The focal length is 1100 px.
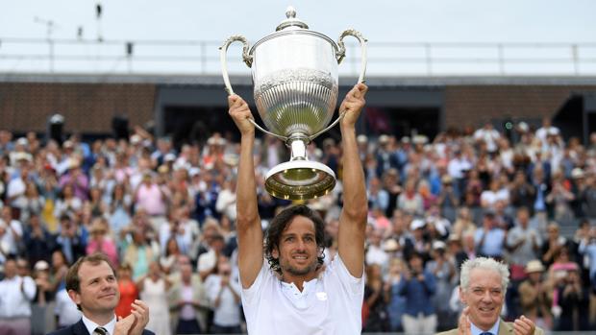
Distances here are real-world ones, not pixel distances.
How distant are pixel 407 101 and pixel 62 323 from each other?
50.4ft

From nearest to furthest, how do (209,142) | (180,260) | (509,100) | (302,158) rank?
(302,158), (180,260), (209,142), (509,100)

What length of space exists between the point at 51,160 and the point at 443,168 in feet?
19.7

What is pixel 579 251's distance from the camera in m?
14.6

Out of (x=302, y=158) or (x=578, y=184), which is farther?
(x=578, y=184)

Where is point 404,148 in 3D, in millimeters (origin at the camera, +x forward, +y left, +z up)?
(18516, -1782, 323)

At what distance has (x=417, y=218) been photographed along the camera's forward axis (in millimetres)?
15562

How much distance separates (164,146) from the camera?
58.3 feet

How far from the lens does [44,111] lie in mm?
26594

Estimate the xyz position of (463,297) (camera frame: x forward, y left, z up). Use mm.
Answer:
(5973, -898, -702)

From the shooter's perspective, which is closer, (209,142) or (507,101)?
(209,142)

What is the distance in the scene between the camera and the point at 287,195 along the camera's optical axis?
5.51m

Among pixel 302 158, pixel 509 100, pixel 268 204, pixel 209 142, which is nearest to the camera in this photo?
pixel 302 158

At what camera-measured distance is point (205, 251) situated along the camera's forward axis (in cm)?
1359

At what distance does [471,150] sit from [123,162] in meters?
5.66

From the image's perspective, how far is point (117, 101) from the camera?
87.9 feet

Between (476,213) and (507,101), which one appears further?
(507,101)

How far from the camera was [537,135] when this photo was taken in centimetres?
1934

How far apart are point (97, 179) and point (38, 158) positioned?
1.14 meters

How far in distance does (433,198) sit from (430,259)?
7.96 feet

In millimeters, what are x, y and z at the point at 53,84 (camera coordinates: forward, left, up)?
(26859, 5955, 2012)

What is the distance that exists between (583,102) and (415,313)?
14.0 metres

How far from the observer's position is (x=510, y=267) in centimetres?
1409
